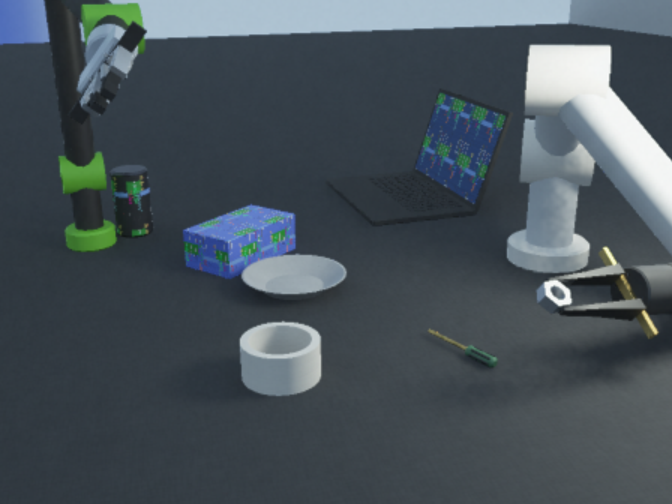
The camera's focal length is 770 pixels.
extra depth of the surface at (216, 327) over the nut near (552, 296): 7.3 inches
extra depth of the box near (239, 240) over the surface at (111, 393): 12.8 inches
extra depth of the surface at (378, 144) over the plate near (294, 276): 35.1 inches
extra depth of the surface at (263, 284) over the surface at (647, 420): 13.7 inches
far object the surface at (663, 195) vs the surface at (86, 218): the surface at (86, 218)
